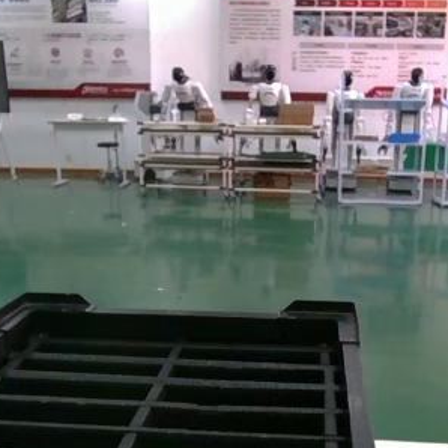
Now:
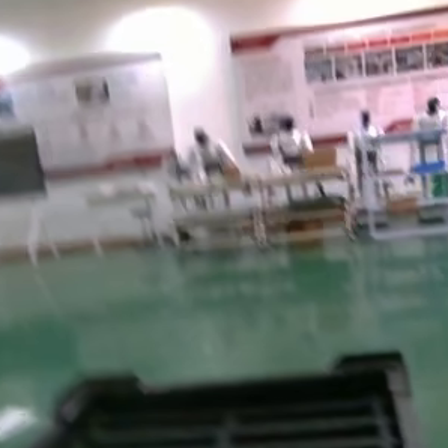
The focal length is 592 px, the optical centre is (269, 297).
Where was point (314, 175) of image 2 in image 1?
[289, 130]
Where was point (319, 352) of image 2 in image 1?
[273, 304]
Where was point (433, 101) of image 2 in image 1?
[417, 72]
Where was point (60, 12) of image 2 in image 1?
out of view
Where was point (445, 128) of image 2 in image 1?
[425, 101]
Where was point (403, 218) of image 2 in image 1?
[372, 186]
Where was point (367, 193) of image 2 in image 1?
[339, 155]
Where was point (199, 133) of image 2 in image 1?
[177, 70]
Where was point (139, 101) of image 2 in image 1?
[118, 27]
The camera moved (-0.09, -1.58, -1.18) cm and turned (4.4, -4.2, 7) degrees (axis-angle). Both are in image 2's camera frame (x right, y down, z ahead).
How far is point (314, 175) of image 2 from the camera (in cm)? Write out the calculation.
In image 1: (289, 130)
Lens distortion: small
Without the rotation = (289, 130) rotated by (-4.4, 4.2, -7) degrees = (314, 174)
Disparity in y = 174 - 175 = -1 px, too small to triangulate
Estimated depth ≈ 678.6 cm
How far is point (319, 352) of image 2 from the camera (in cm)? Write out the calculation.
In image 1: (273, 304)
Lens distortion: small
Without the rotation = (273, 304) rotated by (-4.4, 4.2, -7) degrees = (320, 346)
Disparity in y = 346 - 352 = -6 px, too small to triangulate
Estimated depth ≈ 331.8 cm
